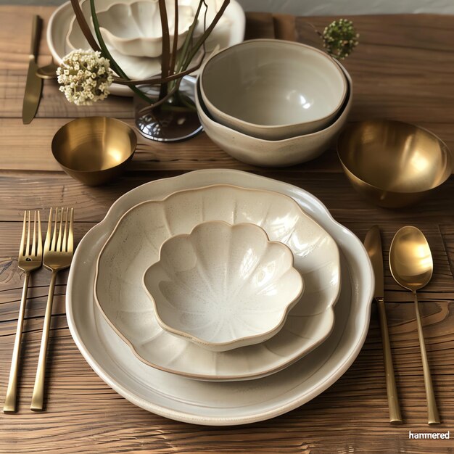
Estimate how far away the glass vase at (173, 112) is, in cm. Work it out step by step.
Edges: (134, 124), (201, 124)
True size parallel to the image plane ≈ 12.2 cm
Apparent size = 201 - 134 = 67 px
Focal length ≈ 510 px
Distance from the camera = focal length × true size / apparent size = 510 × 12.2 / 67 = 92.9 cm
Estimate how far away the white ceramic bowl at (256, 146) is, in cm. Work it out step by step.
Edges: (198, 117), (352, 98)
True size parallel to the image plane ≈ 25.2 cm
Apparent size = √((352 - 198)² + (117 - 98)²) = 155 px
Distance from the camera = focal length × true size / apparent size = 510 × 25.2 / 155 = 82.9 cm
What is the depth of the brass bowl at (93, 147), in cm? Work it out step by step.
Edges: (50, 147), (136, 147)
True size parallel to the image plane ≈ 14.5 cm
Apparent size = 136 - 50 = 86 px
Distance from the camera = focal length × true size / apparent size = 510 × 14.5 / 86 = 86.0 cm
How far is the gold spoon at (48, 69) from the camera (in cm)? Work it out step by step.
Edges: (37, 69), (57, 69)
True size parallel to the image plane ≈ 4.0 cm
Apparent size = 57 - 37 = 20 px
Distance from the camera = focal length × true size / apparent size = 510 × 4.0 / 20 = 102.0 cm
